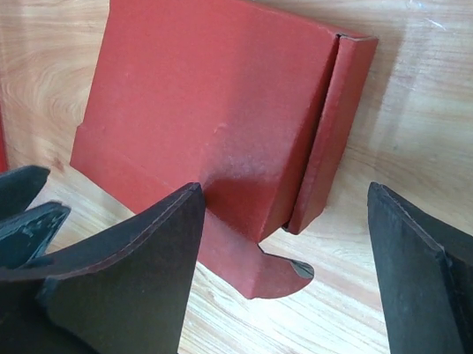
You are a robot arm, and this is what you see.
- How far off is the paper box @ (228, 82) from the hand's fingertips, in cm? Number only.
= 4.6
